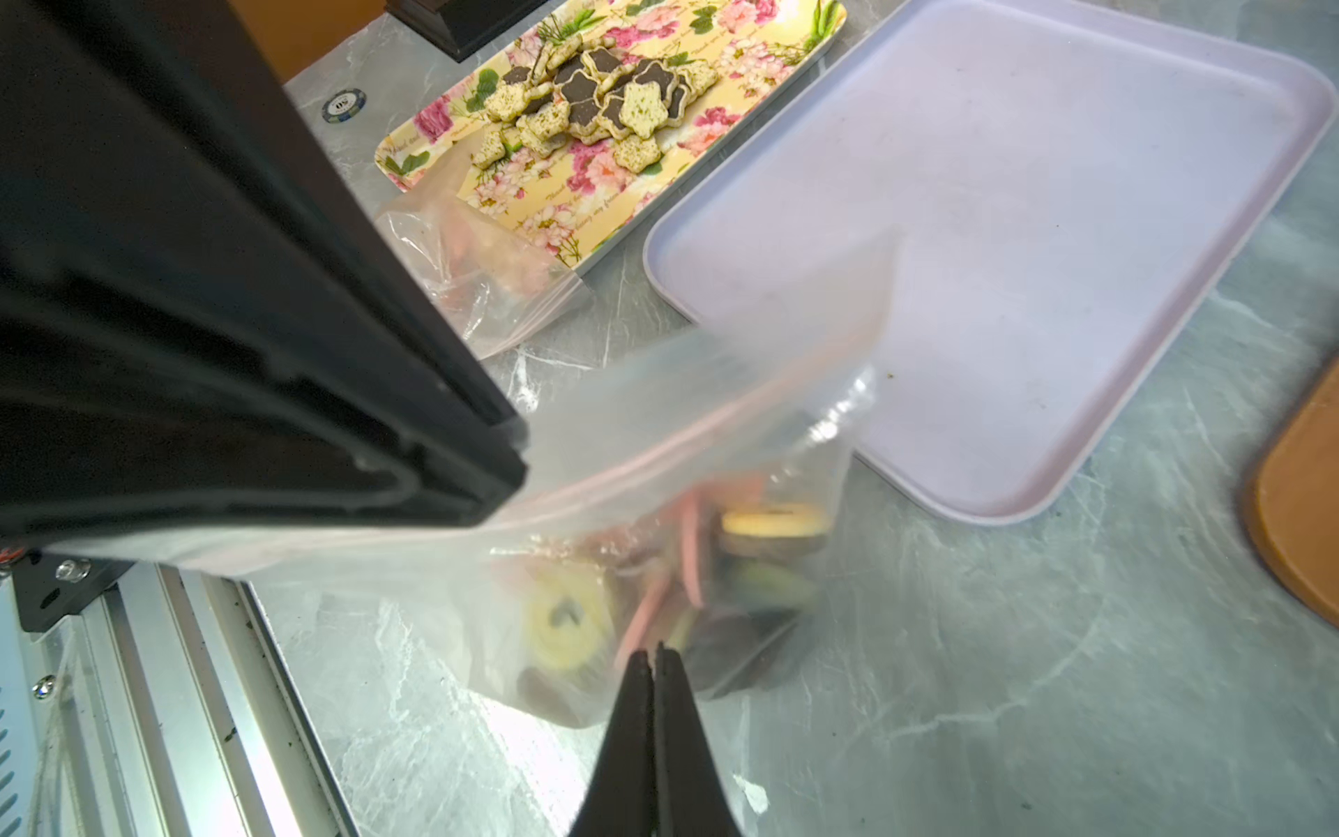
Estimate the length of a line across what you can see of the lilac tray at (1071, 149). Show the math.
Real size ≈ 23.0 cm
Edge pixels: (829, 70), (1178, 332)
Size in the image = √((1178 - 829)² + (332 - 70)²) = 436 px
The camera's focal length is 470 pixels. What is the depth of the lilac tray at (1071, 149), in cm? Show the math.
Depth = focal length · real size / size in the image = 470 · 23.0 / 436 = 24.8 cm
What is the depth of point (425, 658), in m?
0.21
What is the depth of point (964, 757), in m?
0.16
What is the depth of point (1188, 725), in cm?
15.6
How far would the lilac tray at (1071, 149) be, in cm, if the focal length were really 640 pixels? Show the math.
Depth = focal length · real size / size in the image = 640 · 23.0 / 436 = 33.8 cm
